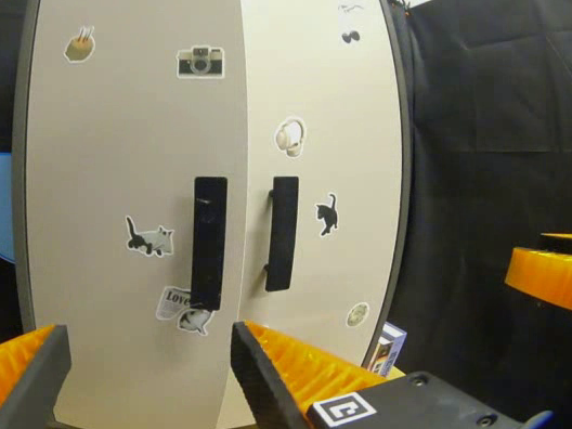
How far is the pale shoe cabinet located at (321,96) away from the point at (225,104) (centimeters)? 15.1 centimeters
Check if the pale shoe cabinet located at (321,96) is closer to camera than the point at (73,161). No
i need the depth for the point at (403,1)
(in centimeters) 112.5 centimeters
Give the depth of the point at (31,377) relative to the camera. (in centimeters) 8.3 centimeters
